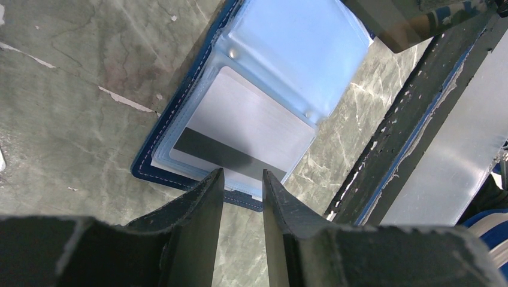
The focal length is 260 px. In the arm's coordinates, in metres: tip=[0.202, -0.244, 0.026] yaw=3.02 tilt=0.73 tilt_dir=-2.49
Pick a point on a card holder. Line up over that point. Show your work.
Card holder: pixel (265, 83)
Spot straight below the gripper: (235, 169)
Gap right in the image ≈ 0.019 m
Gap up in the image ≈ 0.051 m
Image right, in the arm's axes = (cos(yaw), sin(yaw)) = (cos(3.02), sin(3.02)) = (-0.993, 0.121)
Image up, in the arm's axes = (-sin(yaw), cos(yaw)) = (-0.121, -0.993)
Move = gap right × image right + gap up × image up = 0.019 × (-0.993, 0.121) + 0.051 × (-0.121, -0.993) = (-0.025, -0.048) m
New position = tip + move = (0.202, -0.244) + (-0.025, -0.048) = (0.177, -0.292) m
Distance to move = √((-0.025)² + (-0.048)²) = 0.054 m
Lined up to begin with (within 0.02 m)? 0.054 ≥ 0.02, so no
